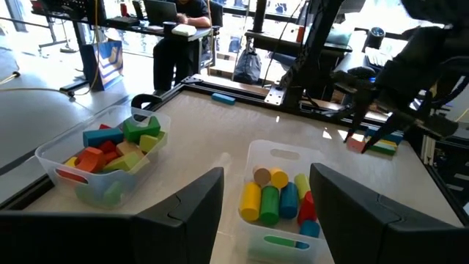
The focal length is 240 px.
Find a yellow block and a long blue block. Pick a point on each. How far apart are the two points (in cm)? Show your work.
Yellow block: pixel (250, 205), depth: about 37.2 cm
Long blue block: pixel (289, 193), depth: about 40.2 cm
Difference in the image plane: about 6.9 cm
Depth difference = 40.2 - 37.2 = 3.0 cm
Distance = sqrt(difference in the image plane^2 + depth difference^2) = sqrt(6.9^2 + 3.0^2) = 7.5 cm
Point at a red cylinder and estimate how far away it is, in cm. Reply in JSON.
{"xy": [306, 215], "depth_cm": 36.4}
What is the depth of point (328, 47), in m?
0.95
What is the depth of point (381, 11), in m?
2.96
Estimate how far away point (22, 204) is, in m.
0.36
